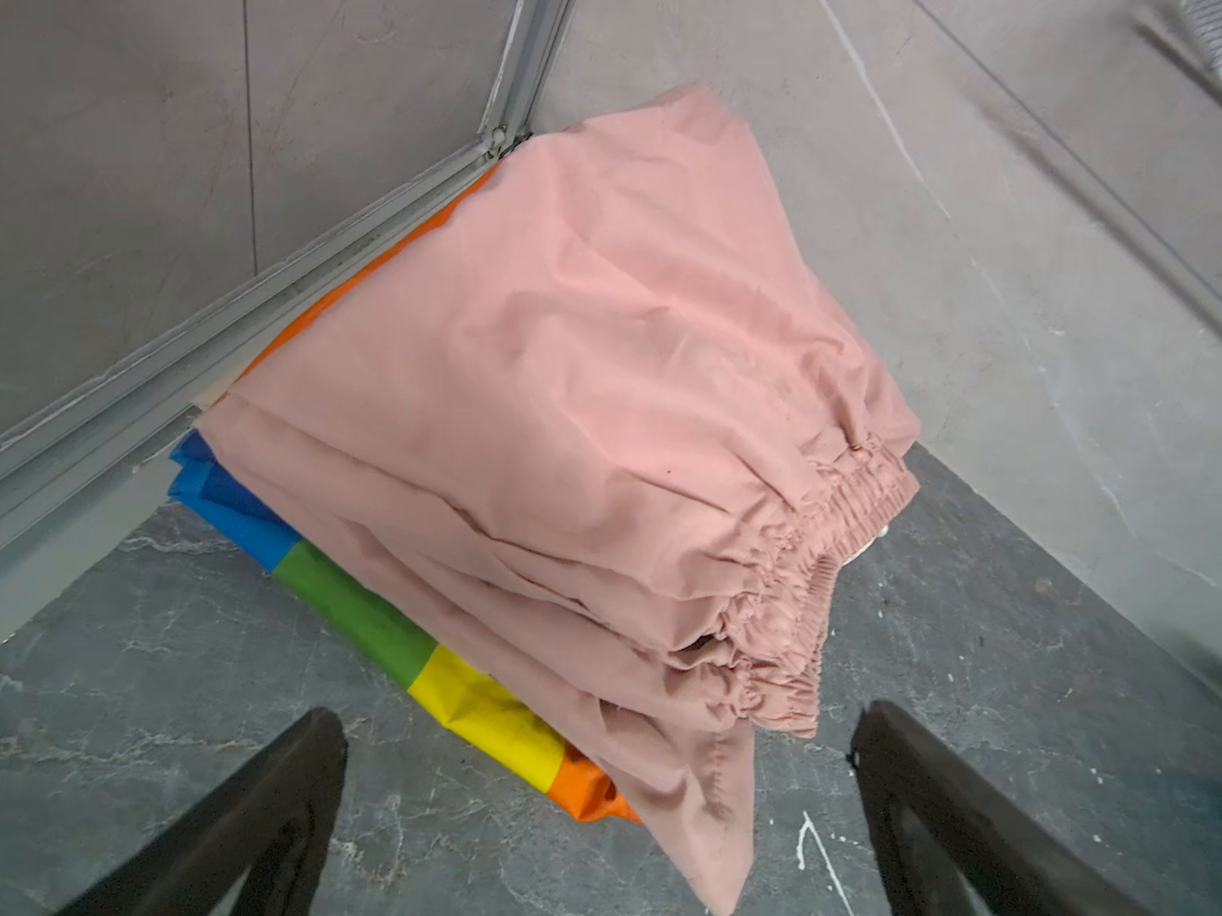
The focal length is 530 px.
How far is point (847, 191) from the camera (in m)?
0.457
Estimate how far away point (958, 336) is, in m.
0.491
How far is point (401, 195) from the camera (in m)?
0.421
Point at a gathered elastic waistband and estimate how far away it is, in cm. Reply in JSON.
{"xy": [810, 585], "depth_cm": 23.2}
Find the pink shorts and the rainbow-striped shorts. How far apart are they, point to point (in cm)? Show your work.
Pink shorts: pixel (584, 391), depth ≈ 22.8 cm
Rainbow-striped shorts: pixel (357, 606), depth ≈ 20.8 cm
Offset in the image plane ≈ 12.1 cm
Depth offset = 22.8 - 20.8 = 2.0 cm
Straight-line distance = sqrt(offset in the image plane^2 + depth offset^2) = sqrt(12.1^2 + 2.0^2) = 12.3 cm
